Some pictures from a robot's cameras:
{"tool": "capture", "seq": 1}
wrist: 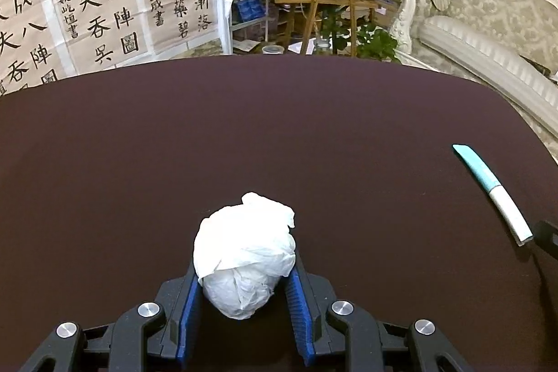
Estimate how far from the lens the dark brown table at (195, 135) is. 184 millimeters
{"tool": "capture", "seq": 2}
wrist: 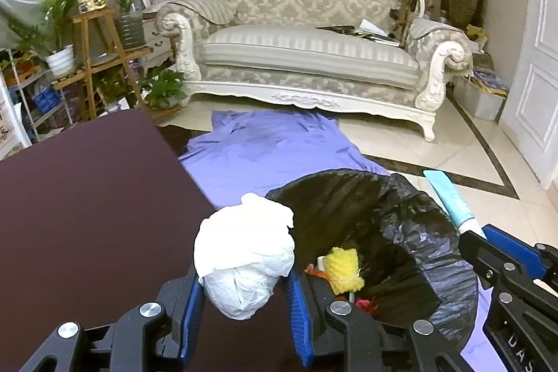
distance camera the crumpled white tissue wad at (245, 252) 95 millimeters
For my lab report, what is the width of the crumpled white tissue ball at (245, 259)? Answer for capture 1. 37 millimeters
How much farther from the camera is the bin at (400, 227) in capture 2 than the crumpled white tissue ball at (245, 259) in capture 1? 233 millimeters
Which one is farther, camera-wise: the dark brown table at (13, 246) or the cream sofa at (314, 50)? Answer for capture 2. the cream sofa
